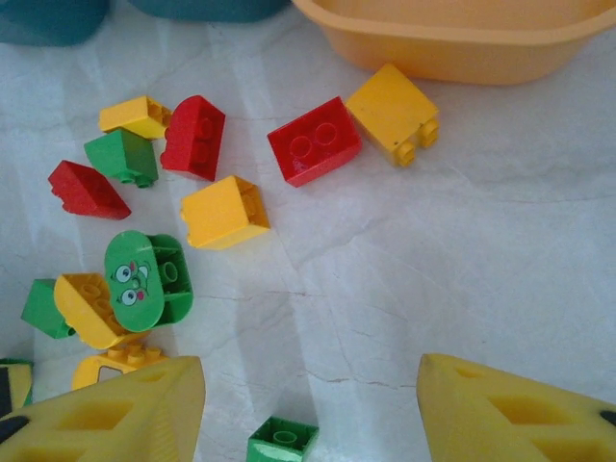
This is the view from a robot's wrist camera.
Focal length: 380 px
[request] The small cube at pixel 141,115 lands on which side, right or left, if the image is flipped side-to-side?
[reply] right
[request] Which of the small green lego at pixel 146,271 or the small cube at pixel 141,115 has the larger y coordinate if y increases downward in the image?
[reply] the small green lego
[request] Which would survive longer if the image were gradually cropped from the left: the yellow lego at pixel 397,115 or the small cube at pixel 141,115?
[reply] the yellow lego
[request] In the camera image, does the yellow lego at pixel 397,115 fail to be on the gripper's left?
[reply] yes
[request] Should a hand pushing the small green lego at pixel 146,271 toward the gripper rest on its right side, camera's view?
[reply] no
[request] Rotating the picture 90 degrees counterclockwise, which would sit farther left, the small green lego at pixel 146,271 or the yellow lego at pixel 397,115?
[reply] the yellow lego
